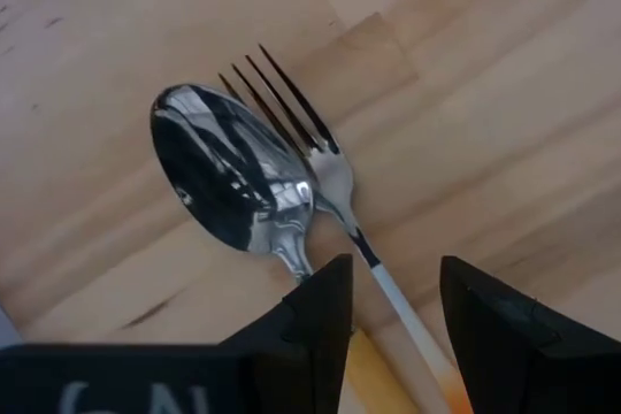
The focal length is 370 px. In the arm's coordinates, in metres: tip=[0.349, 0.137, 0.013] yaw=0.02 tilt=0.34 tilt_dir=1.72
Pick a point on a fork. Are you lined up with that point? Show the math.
Fork: at (343, 207)
Going straight down, the gripper lands at: (400, 268)
Gap right in the picture ≈ -0.019 m
Gap up in the picture ≈ 0.020 m
Picture right, in the arm's axes = (cos(yaw), sin(yaw)) = (cos(0.02), sin(0.02)) = (1.000, 0.020)
Picture up, in the arm's axes = (-sin(yaw), cos(yaw)) = (-0.020, 1.000)
Move = gap right × picture right + gap up × picture up = -0.019 × (1.000, 0.020) + 0.020 × (-0.020, 1.000) = (-0.019, 0.020) m
Goal = tip + move = (0.349, 0.137) + (-0.019, 0.020) = (0.330, 0.157) m
Distance to move = √((-0.019)² + 0.020²) = 0.028 m
Lined up (within 0.02 m)? 0.028 ≥ 0.02, so no
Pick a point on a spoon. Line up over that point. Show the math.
Spoon: at (228, 173)
Going straight down, the gripper lands at: (400, 268)
Gap right in the picture ≈ -0.053 m
Gap up in the picture ≈ 0.031 m
Picture right, in the arm's axes = (cos(yaw), sin(yaw)) = (cos(0.02), sin(0.02)) = (1.000, 0.020)
Picture up, in the arm's axes = (-sin(yaw), cos(yaw)) = (-0.020, 1.000)
Move = gap right × picture right + gap up × picture up = -0.053 × (1.000, 0.020) + 0.031 × (-0.020, 1.000) = (-0.054, 0.030) m
Goal = tip + move = (0.349, 0.137) + (-0.054, 0.030) = (0.295, 0.167) m
Distance to move = √((-0.054)² + 0.030²) = 0.062 m
Lined up before the move (within 0.02 m)? 0.062 ≥ 0.02, so no
